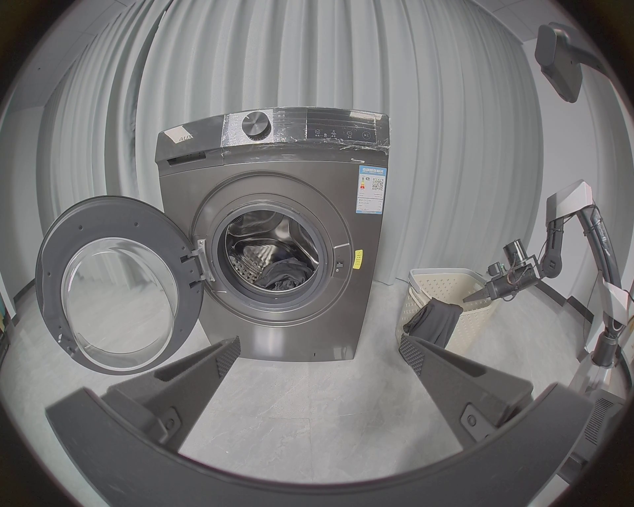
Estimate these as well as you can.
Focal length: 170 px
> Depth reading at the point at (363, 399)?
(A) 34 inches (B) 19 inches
(B) 19 inches
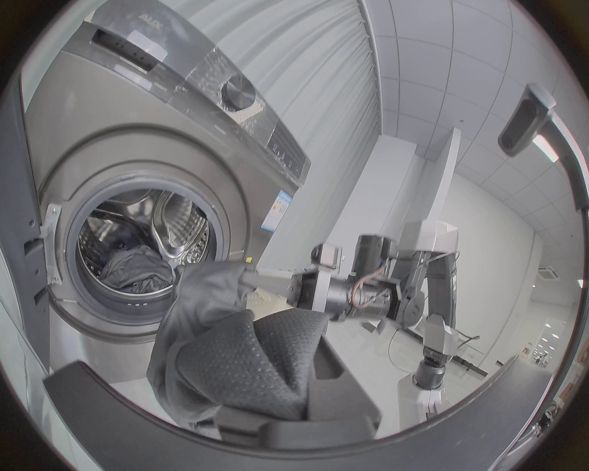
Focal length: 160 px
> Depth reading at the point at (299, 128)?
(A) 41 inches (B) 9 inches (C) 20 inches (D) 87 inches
(A) 41 inches
